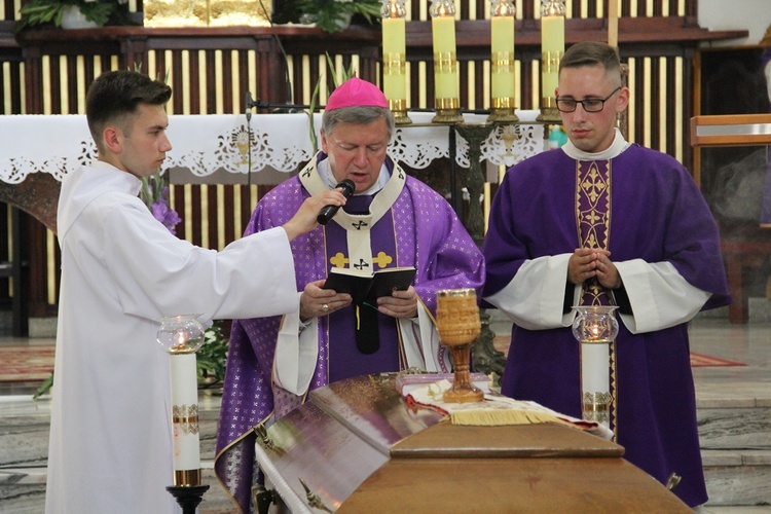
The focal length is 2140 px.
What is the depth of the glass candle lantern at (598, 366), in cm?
458.0
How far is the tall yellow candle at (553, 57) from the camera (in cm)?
855.8
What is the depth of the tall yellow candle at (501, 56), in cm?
865.9
